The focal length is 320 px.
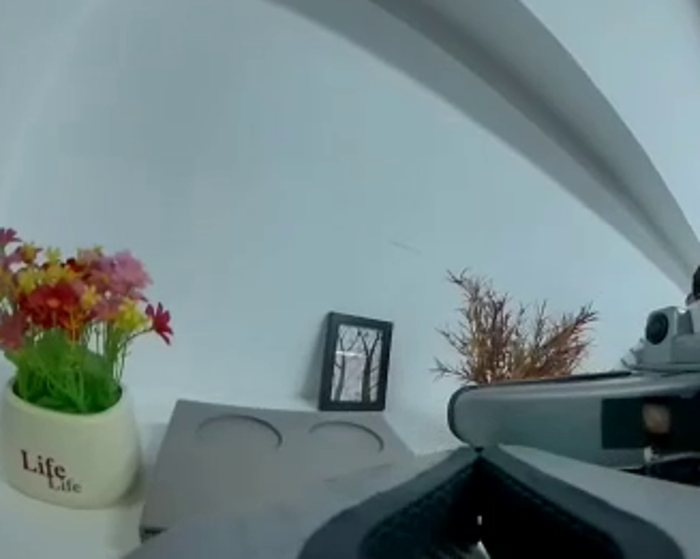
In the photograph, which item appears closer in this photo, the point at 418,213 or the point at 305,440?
the point at 305,440

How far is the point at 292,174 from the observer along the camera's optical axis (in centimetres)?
49.6

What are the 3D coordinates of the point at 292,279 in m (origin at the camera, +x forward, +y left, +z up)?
(0.514, 0.088, 0.000)

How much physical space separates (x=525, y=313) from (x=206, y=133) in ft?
2.376

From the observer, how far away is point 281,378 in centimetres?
51.9

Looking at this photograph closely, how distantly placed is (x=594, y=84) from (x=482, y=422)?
29.35 inches

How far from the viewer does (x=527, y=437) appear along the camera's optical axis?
0.089m

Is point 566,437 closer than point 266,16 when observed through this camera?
Yes

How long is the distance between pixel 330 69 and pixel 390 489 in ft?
1.861

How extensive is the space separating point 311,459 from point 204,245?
1.051ft

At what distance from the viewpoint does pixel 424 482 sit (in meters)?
0.080

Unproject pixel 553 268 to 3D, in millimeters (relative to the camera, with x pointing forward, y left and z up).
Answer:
(714, -512, 32)

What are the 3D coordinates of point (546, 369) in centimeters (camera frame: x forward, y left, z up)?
(35.1, -24.6, -11.9)

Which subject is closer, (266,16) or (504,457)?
(504,457)

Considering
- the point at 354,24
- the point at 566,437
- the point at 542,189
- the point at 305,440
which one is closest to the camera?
the point at 566,437

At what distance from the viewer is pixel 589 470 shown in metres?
0.065

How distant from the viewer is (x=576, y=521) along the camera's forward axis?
0.049m

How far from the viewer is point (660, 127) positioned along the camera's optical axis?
61.0 cm

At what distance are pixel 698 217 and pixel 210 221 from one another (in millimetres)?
1663

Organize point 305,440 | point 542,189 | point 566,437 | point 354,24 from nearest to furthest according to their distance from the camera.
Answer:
point 566,437, point 305,440, point 354,24, point 542,189

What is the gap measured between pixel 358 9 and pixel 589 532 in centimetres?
67.9

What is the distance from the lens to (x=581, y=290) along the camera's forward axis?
771 millimetres

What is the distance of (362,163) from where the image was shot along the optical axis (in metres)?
0.527
